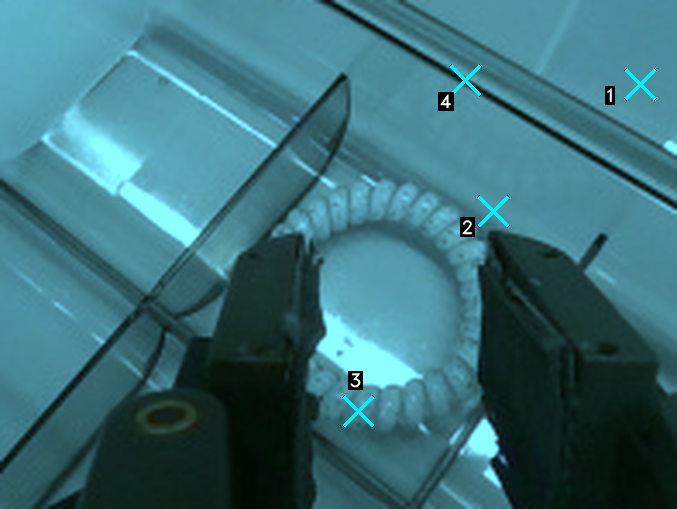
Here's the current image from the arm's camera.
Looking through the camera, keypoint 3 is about 5.5 inches away.
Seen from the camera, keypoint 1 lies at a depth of 6.9 inches.
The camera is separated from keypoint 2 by 6.3 inches.
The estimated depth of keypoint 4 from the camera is 5.0 inches.
